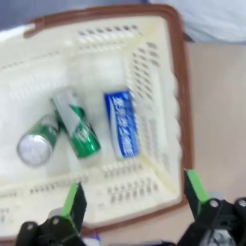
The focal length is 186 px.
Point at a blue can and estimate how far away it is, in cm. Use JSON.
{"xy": [120, 123], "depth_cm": 33.5}
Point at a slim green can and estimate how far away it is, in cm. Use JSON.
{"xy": [78, 128], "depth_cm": 31.8}
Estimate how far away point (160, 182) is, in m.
0.28
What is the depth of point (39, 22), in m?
0.14
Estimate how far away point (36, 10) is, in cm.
101.5
